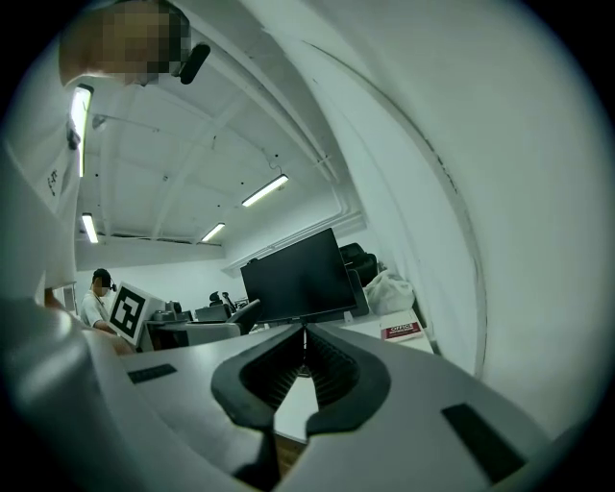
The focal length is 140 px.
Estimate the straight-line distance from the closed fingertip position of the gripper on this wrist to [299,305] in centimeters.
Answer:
59.1

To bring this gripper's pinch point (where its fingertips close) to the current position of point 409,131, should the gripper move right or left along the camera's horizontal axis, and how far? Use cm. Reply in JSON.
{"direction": "right", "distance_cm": 14.6}

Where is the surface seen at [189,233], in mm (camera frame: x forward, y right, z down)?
(3888, -3767, -490)

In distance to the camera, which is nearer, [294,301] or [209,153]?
[294,301]

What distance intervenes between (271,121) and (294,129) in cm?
54.3

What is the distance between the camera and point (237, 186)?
294.9 cm

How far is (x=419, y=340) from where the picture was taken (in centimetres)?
32.8

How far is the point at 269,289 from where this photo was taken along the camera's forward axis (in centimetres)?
72.6

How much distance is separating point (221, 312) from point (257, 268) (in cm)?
77.4

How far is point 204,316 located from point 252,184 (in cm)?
280.9

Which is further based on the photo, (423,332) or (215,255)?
(215,255)

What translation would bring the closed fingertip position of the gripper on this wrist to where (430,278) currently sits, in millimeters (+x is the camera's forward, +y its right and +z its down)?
(194, 317, 23)

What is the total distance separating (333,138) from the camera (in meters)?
2.11

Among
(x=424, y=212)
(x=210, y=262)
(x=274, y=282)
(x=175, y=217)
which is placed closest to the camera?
(x=424, y=212)

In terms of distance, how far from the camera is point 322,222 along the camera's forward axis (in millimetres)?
3308

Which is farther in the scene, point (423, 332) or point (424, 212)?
point (423, 332)

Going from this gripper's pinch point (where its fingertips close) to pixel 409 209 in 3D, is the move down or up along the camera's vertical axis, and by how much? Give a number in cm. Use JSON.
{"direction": "up", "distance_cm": 14.5}

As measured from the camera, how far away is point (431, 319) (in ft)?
1.12

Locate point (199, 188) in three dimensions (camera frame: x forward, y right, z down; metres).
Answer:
(2.516, -2.276, -1.253)

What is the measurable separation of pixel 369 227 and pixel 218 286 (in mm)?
4916

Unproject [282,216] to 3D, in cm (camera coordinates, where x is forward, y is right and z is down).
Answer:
(374.8, -67.8, -83.5)

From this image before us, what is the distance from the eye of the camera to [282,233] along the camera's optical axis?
12.341ft

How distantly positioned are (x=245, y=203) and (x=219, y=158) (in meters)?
1.00

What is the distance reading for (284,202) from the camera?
369.7 centimetres

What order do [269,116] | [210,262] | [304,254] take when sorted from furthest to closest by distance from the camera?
[210,262]
[269,116]
[304,254]

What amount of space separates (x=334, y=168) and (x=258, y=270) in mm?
2793

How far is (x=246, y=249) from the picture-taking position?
14.181 feet
